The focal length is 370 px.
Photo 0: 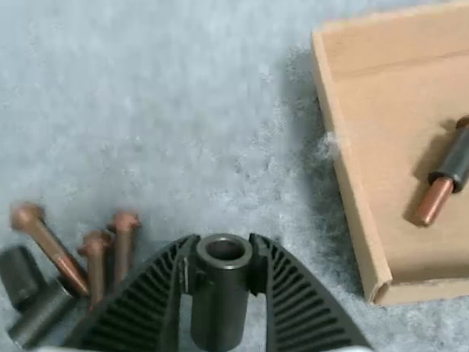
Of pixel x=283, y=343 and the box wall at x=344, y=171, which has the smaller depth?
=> pixel x=283, y=343
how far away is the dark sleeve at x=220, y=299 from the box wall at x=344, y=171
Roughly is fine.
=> about 4 inches
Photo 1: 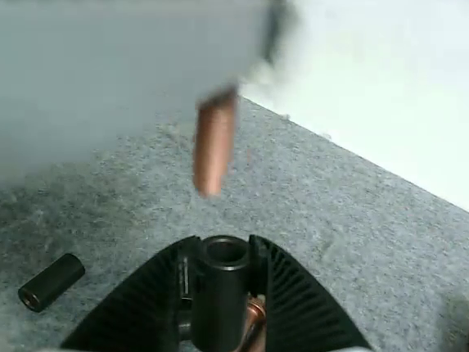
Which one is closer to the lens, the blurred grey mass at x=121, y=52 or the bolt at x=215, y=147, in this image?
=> the blurred grey mass
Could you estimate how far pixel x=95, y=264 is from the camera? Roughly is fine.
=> about 10 inches
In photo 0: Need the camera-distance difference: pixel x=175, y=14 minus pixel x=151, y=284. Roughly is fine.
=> about 9 inches
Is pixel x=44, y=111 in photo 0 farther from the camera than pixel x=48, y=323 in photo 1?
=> yep
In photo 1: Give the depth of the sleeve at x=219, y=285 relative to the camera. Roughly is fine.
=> about 4 inches
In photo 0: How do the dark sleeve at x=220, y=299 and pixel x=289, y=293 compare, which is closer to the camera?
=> pixel x=289, y=293
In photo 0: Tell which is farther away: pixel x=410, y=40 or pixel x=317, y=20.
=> pixel x=317, y=20
